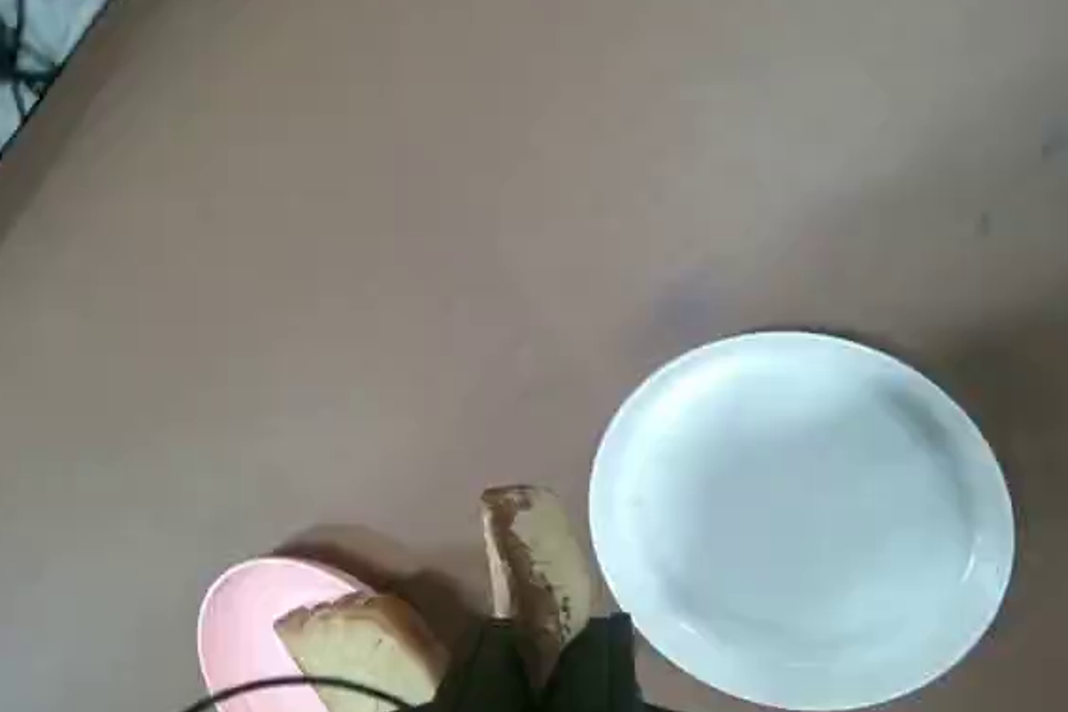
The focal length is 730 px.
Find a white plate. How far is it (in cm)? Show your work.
Location: (801, 509)
Edges: (590, 520), (1012, 520)
Apparent span = 1012 - 590 = 422 px
Actual span ≈ 18.4 cm
Depth = focal length * actual span / apparent span = 730 * 18.4 / 422 = 31.8 cm
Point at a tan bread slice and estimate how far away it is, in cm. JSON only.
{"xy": [360, 637], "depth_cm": 40.3}
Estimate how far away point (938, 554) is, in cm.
31.8
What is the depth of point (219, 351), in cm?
44.3
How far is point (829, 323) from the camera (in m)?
0.312
